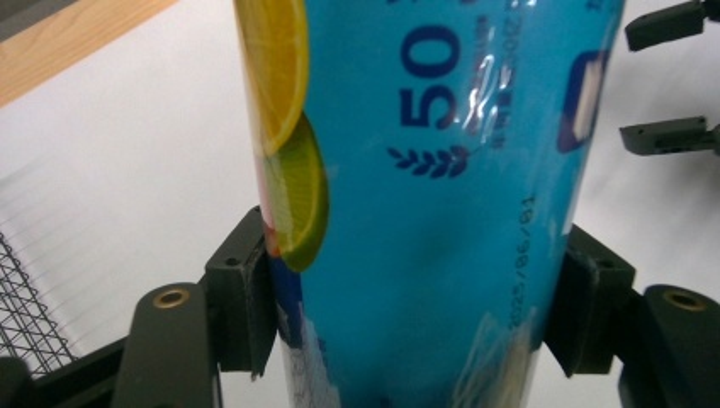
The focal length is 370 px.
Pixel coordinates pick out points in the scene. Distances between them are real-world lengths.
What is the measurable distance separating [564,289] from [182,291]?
76 millimetres

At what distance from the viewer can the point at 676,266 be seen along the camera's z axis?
0.776 ft

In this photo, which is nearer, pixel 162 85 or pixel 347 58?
pixel 347 58

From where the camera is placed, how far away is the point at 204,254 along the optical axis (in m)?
0.239

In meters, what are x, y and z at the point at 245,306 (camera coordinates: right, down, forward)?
(-0.022, 0.020, 0.070)

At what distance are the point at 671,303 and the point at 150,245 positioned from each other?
26.2cm

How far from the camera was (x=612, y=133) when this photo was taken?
276 millimetres

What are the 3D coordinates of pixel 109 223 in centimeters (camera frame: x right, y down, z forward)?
(-16.9, 1.3, 24.7)

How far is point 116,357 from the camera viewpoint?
0.062 metres

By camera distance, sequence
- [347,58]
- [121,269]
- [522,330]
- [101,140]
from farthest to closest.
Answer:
[101,140] → [121,269] → [522,330] → [347,58]

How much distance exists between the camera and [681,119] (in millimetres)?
208

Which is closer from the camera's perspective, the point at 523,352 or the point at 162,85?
the point at 523,352

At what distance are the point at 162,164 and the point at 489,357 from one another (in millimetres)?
266

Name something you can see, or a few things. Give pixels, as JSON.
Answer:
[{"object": "tube", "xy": [425, 170]}]

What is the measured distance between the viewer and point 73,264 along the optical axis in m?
0.235

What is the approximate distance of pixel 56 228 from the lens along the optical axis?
0.801 feet

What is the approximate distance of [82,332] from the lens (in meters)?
0.220

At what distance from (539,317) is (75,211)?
29.1cm
